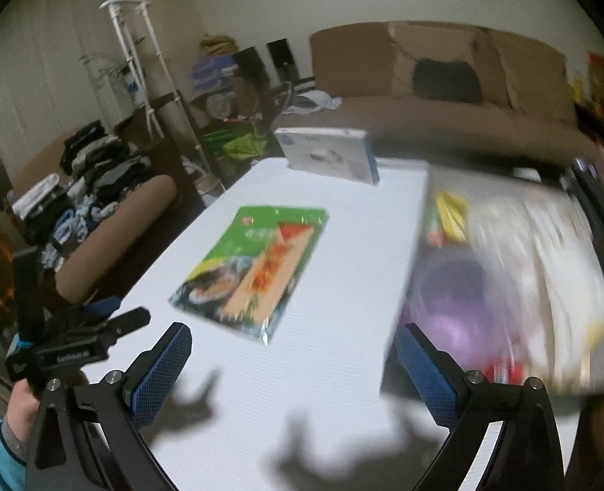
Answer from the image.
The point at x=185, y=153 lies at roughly 57.5in from the camera.
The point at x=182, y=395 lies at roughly 10.8in from the camera.
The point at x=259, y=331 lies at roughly 13.1in from the camera.
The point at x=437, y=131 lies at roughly 32.4in from the camera.
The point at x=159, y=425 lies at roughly 9.5in from the camera.
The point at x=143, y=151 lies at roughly 37.2in from the camera.
